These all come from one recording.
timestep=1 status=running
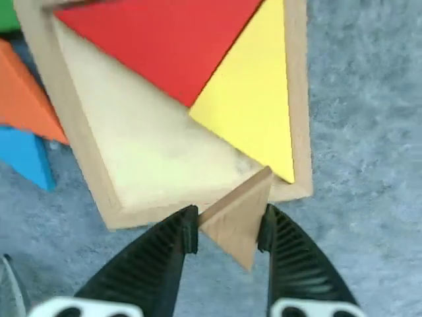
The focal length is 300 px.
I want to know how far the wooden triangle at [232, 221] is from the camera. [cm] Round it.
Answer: 12
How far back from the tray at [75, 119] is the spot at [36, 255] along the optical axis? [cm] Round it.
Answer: 5
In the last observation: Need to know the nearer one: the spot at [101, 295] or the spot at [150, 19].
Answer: spot at [101, 295]
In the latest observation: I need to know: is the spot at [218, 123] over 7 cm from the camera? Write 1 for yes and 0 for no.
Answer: 1
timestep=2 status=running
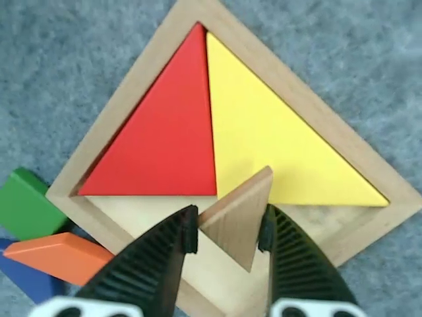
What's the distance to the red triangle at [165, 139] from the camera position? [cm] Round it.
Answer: 12
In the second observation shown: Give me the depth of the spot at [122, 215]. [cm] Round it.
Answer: 15
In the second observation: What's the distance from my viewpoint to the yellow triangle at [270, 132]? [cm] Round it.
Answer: 11
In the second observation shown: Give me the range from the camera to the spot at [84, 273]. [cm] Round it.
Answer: 15
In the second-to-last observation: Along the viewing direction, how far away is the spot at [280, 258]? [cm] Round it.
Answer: 9
